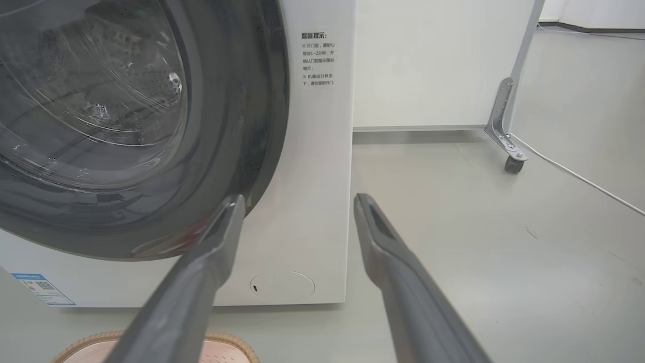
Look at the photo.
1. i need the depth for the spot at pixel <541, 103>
~1283 millimetres.
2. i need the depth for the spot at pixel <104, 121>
~320 millimetres.
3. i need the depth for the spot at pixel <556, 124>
~1106 millimetres.
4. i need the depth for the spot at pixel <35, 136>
~317 millimetres.
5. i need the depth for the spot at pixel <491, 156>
~946 millimetres.
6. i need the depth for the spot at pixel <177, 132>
~298 millimetres.
